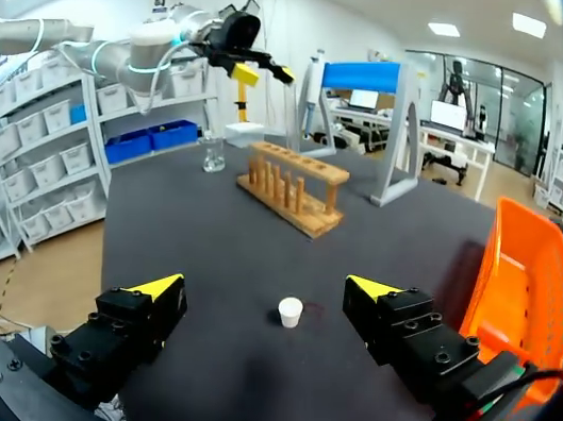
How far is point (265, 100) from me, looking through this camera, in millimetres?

2612mm

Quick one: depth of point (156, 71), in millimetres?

335mm

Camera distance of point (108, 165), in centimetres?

144.9cm

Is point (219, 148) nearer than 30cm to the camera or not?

no

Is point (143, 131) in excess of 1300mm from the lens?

yes

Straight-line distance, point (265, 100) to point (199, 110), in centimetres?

86.4cm

